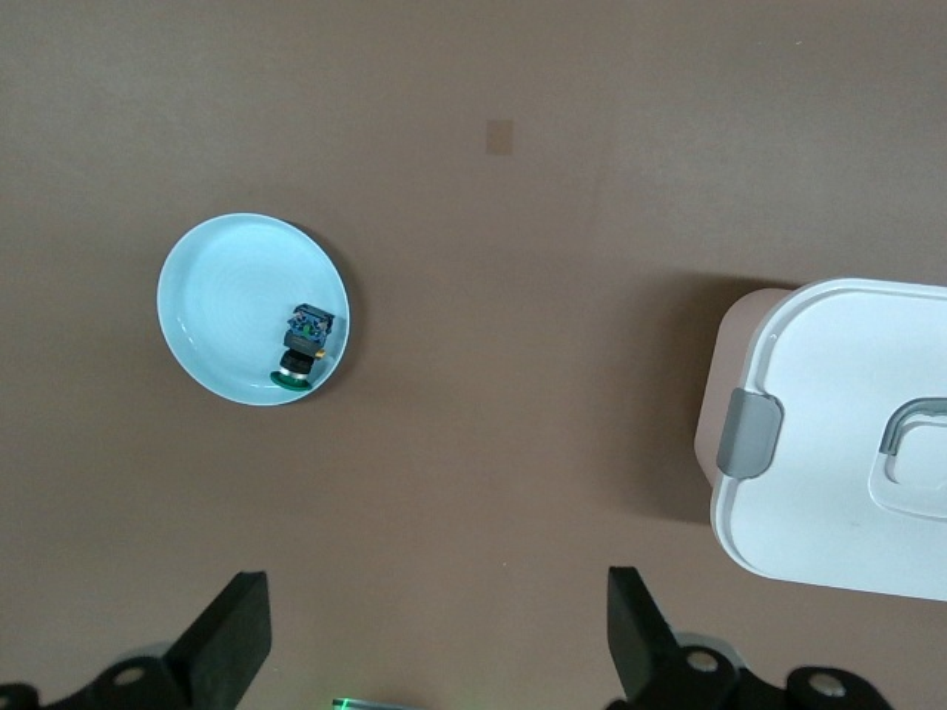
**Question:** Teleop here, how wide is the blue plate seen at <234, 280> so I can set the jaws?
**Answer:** 18.5 cm

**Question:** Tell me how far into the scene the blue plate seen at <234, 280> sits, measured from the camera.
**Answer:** 54.8 cm

